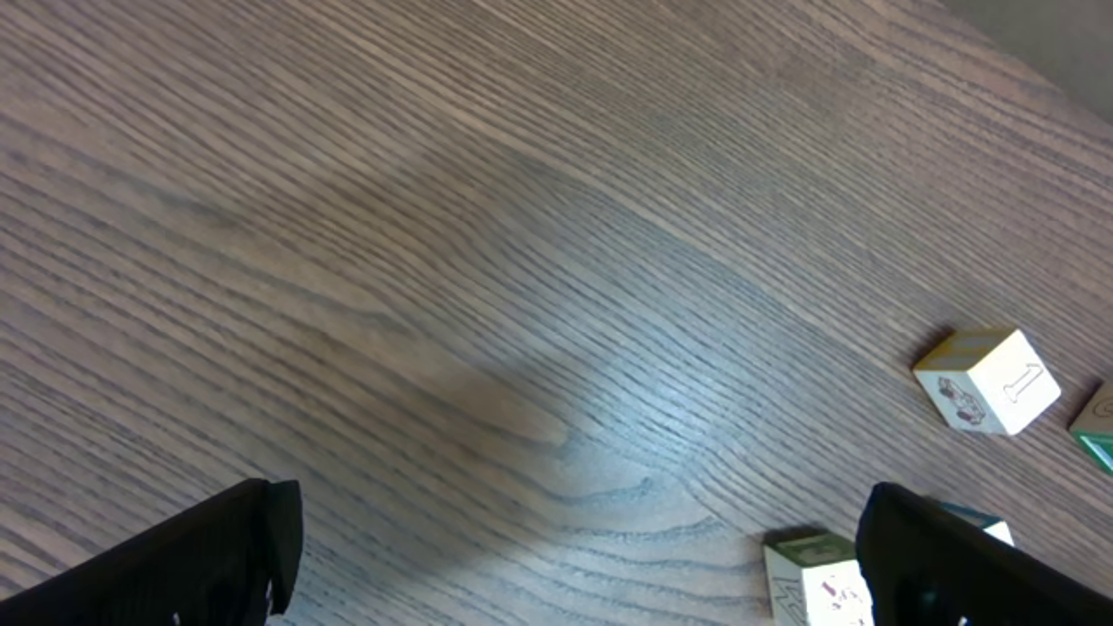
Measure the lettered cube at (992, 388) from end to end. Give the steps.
True span ~ 4.5 cm
Edges: (954, 334), (1022, 430)
Span in pixels = sqrt((1022 - 954)**2 + (430 - 334)**2) = 118 px
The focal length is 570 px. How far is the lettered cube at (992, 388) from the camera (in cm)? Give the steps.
Distance from the camera = focal length * true span / span in pixels = 570 * 4.5 / 118 = 21.7 cm
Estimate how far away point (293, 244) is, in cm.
21.4
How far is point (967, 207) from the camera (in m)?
0.26
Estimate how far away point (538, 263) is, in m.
0.23
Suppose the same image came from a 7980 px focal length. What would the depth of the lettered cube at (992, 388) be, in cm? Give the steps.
Distance from the camera = focal length * true span / span in pixels = 7980 * 4.5 / 118 = 304.3 cm
